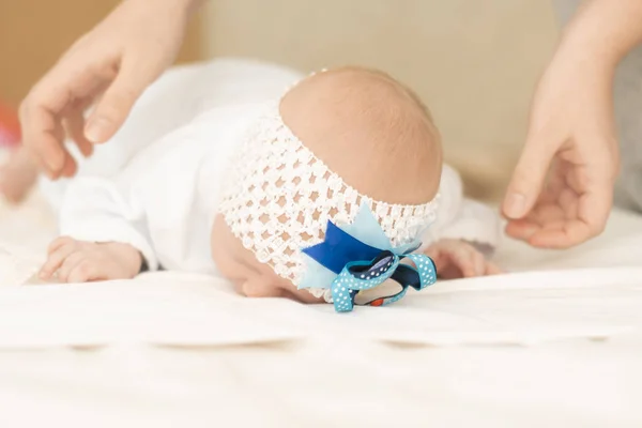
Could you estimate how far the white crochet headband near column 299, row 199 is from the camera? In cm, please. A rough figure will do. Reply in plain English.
The estimated depth of the white crochet headband near column 299, row 199 from the camera is 68 centimeters.
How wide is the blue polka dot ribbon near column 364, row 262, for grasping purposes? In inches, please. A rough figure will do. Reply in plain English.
Side to side, the width of the blue polka dot ribbon near column 364, row 262 is about 3 inches.
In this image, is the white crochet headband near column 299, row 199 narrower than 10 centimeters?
Yes
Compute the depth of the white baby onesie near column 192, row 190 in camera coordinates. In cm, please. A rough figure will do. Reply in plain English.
In this image, the depth of the white baby onesie near column 192, row 190 is roughly 80 centimeters.
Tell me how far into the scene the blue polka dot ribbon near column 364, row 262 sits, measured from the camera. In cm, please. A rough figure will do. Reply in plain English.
From where the picture was taken, the blue polka dot ribbon near column 364, row 262 is about 67 centimeters away.
